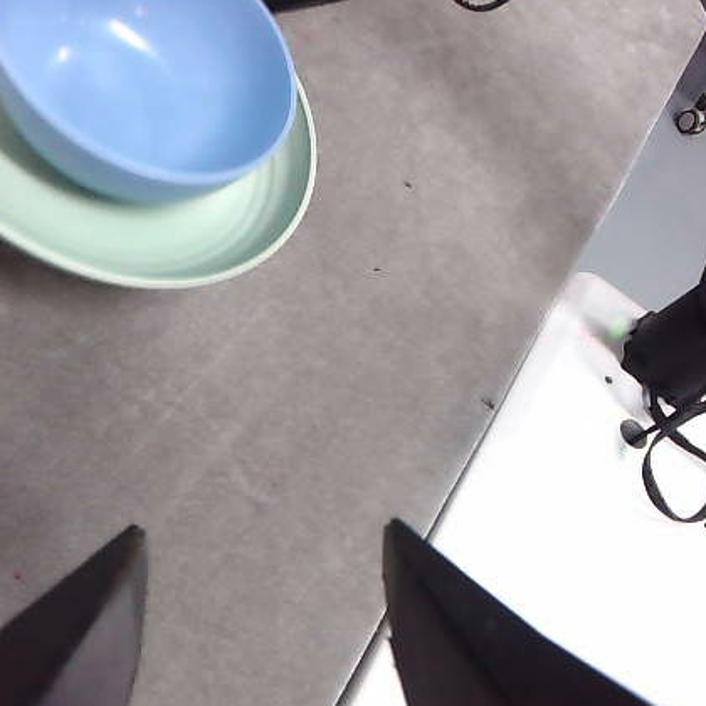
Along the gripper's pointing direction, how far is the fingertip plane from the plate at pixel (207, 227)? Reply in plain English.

The plate at pixel (207, 227): 0.319 m.

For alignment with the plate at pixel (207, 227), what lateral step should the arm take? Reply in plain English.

Looks like 0.035 m left.

